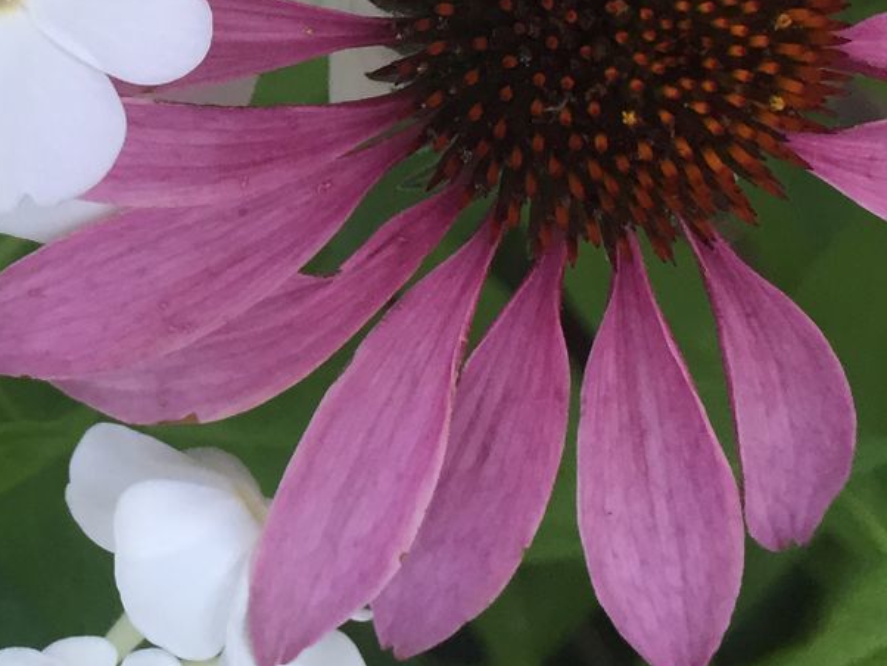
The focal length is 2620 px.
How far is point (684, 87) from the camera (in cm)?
20.2
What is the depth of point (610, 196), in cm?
20.3
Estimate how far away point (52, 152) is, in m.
0.156
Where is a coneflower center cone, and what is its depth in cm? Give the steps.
Pixel: (613, 25)
Opposite edges: (383, 11), (840, 25)
Span in the image = sqrt((840 - 383)^2 + (25 - 11)^2) = 457 px
Actual span: about 3.5 cm
Distance from the camera = focal length * actual span / span in the image = 2620 * 3.5 / 457 = 20.1 cm
